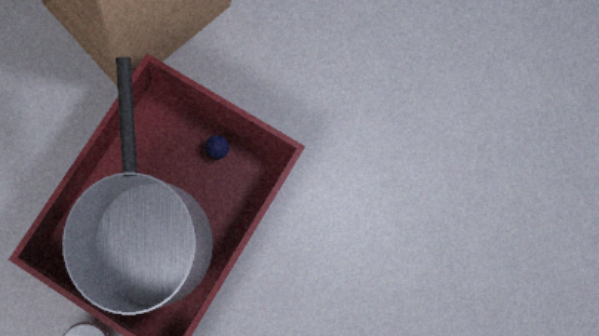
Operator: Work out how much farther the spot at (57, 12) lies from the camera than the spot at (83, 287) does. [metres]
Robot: 0.25 m
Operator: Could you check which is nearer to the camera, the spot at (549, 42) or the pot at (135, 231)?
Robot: the pot at (135, 231)
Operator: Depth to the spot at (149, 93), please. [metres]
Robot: 1.26 m
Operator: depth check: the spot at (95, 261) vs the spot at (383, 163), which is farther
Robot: the spot at (383, 163)
